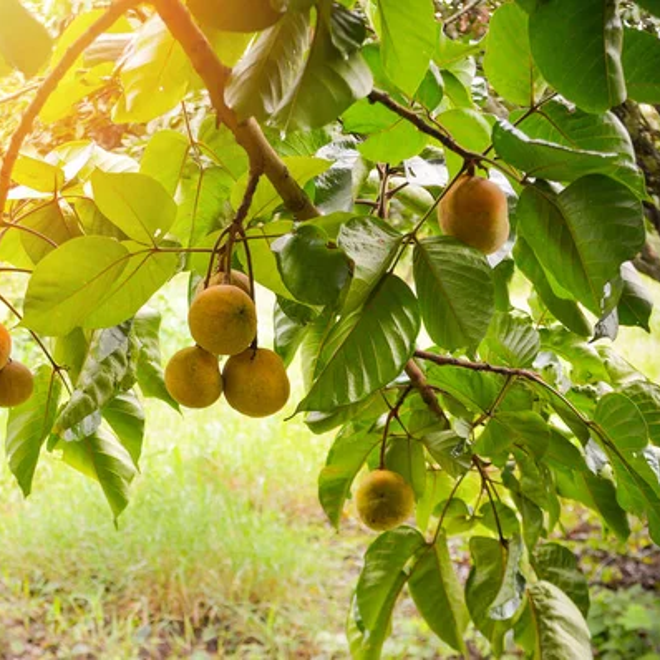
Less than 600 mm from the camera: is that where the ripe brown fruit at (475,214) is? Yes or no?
No.
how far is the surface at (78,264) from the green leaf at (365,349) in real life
270 mm.
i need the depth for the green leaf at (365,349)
1001 mm.
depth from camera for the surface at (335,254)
933 mm.
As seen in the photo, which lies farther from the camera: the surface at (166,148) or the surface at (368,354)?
The surface at (166,148).
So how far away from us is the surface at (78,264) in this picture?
990 mm.
